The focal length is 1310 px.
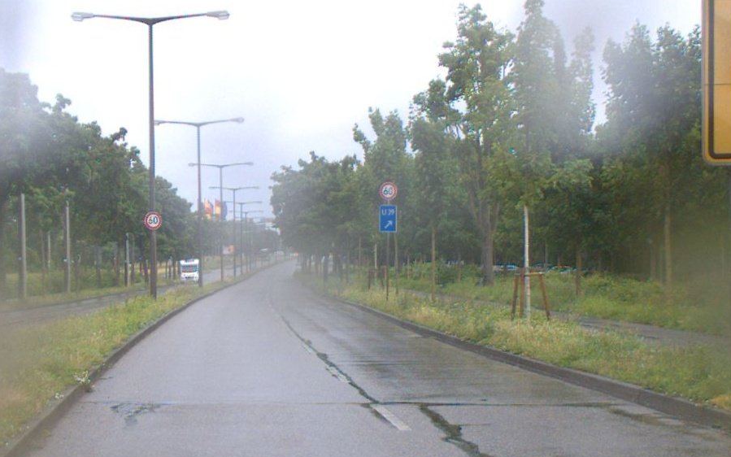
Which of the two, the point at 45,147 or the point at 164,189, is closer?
the point at 164,189

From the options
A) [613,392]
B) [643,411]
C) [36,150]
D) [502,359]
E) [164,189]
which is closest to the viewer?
[643,411]

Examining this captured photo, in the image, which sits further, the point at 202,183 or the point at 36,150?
the point at 36,150

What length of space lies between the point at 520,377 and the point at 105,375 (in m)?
7.83

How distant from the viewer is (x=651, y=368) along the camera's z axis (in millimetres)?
16709

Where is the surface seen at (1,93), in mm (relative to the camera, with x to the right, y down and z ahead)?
(-16939, -6010, 60071)

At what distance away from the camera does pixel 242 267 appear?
152ft

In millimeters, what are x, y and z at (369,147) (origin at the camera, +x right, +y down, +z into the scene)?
(138, -2983, 50891)

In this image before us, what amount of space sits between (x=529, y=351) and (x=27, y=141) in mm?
39430

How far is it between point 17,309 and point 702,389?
50.2 m

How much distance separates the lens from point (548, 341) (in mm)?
22811

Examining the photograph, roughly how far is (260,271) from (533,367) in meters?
26.5

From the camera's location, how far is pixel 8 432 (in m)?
10.5

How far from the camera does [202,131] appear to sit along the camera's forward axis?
46.6 metres

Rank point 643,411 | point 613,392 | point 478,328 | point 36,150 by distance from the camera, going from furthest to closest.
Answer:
point 36,150
point 478,328
point 613,392
point 643,411

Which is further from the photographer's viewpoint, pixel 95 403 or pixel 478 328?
pixel 478 328

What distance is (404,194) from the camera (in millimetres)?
49826

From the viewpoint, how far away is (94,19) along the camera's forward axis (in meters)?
46.7

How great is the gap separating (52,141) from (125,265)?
47.0 feet

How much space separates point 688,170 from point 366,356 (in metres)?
32.3

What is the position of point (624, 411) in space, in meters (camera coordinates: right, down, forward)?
(2.88, 1.95, 14.94)

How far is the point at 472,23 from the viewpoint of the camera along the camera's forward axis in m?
65.5

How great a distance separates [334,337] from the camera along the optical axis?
46.9 metres
